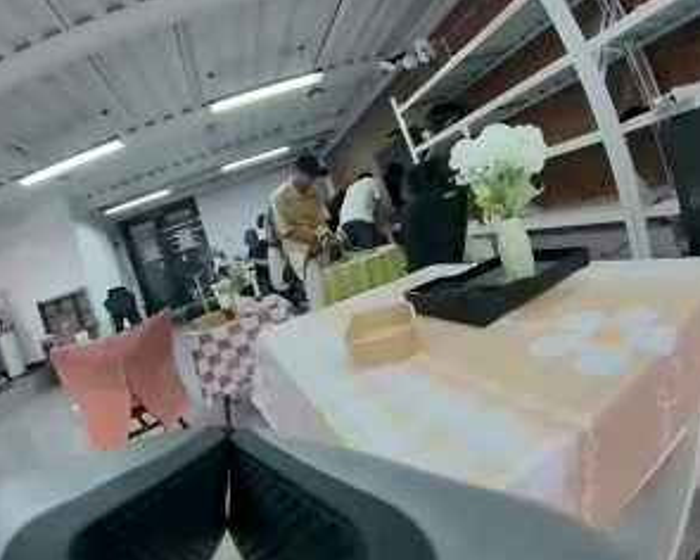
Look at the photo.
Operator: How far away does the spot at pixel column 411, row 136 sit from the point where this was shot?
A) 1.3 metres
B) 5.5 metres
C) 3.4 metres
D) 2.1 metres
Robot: C)
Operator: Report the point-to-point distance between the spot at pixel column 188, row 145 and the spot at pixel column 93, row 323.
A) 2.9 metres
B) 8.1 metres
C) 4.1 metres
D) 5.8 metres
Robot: A)
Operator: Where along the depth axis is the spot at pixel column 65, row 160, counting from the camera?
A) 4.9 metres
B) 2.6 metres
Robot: B)
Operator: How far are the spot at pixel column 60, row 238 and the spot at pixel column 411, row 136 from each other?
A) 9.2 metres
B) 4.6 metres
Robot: B)
